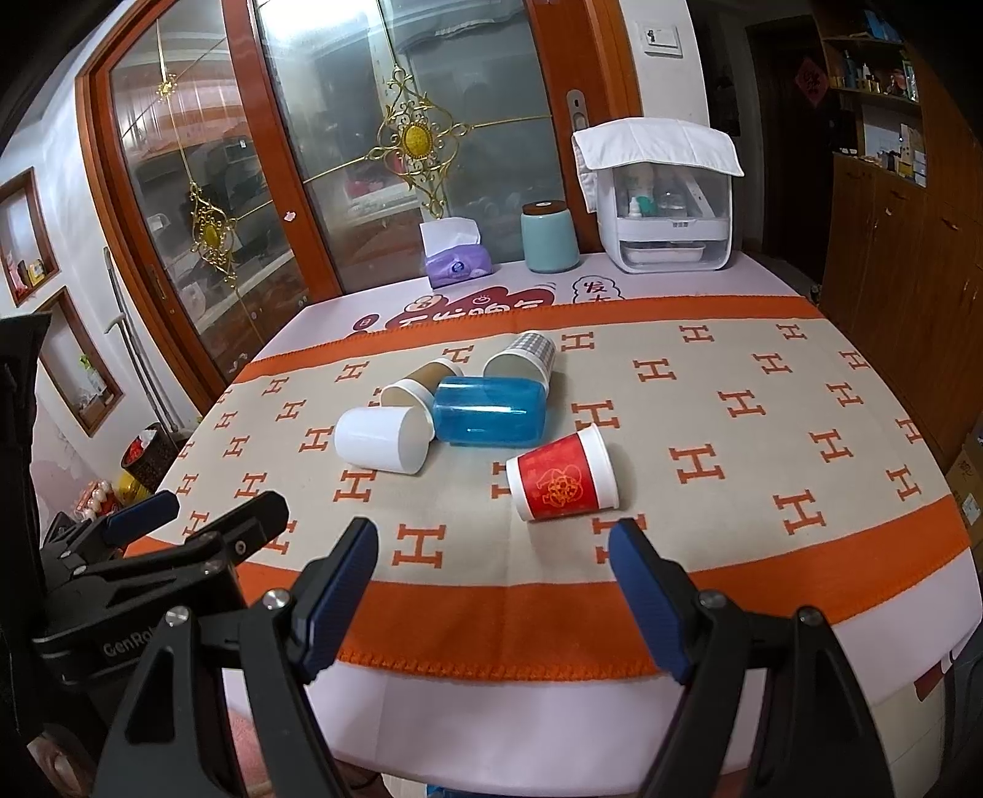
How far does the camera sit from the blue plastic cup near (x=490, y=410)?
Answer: 35.3 centimetres
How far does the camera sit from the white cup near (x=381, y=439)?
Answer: 34.8 centimetres
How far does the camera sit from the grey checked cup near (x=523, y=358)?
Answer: 36.9 centimetres
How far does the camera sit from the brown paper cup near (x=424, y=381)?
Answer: 38.5 centimetres
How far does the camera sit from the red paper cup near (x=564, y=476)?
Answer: 27.1 centimetres
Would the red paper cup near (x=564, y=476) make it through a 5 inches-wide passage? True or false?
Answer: true
